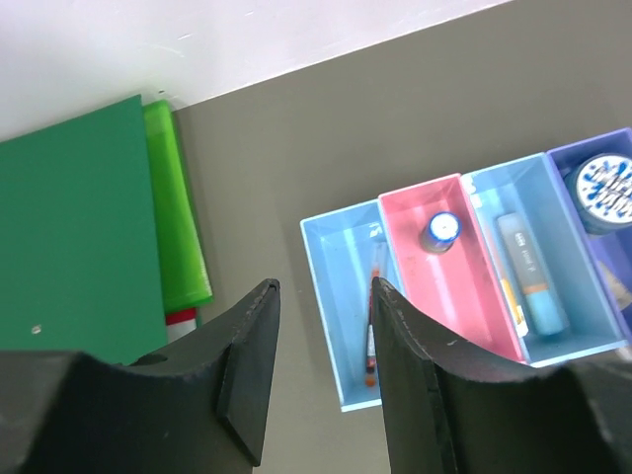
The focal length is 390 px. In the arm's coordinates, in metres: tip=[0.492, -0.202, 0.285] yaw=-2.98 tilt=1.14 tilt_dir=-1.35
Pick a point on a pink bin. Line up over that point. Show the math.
Pink bin: pixel (452, 285)
Spot straight below the gripper: (360, 321)
Gap right in the image ≈ 0.093 m
Gap up in the image ≈ 0.035 m
Image right, in the arm's axes = (cos(yaw), sin(yaw)) = (cos(-2.98), sin(-2.98)) = (-0.987, -0.161)
Image up, in the arm's axes = (-sin(yaw), cos(yaw)) = (0.161, -0.987)
Move = gap right × image right + gap up × image up = 0.093 × (-0.987, -0.161) + 0.035 × (0.161, -0.987) = (-0.086, -0.050) m
Goal = tip + move = (0.492, -0.202) + (-0.086, -0.050) = (0.406, -0.252) m
Length of the move = √((-0.086)² + (-0.050)²) = 0.099 m
Lined up before the move (within 0.02 m)? 0.099 ≥ 0.02, so no
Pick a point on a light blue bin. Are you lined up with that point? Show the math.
Light blue bin: pixel (341, 237)
Spot straight below the gripper: (360, 321)
Gap right in the image ≈ -0.017 m
Gap up in the image ≈ 0.087 m
Image right, in the arm's axes = (cos(yaw), sin(yaw)) = (cos(-2.98), sin(-2.98)) = (-0.987, -0.161)
Image up, in the arm's axes = (-sin(yaw), cos(yaw)) = (0.161, -0.987)
Move = gap right × image right + gap up × image up = -0.017 × (-0.987, -0.161) + 0.087 × (0.161, -0.987) = (0.031, -0.083) m
Goal = tip + move = (0.492, -0.202) + (0.031, -0.083) = (0.523, -0.285) m
Length of the move = √(0.031² + (-0.083)²) = 0.089 m
Lined up (within 0.02 m)? 0.089 ≥ 0.02, so no
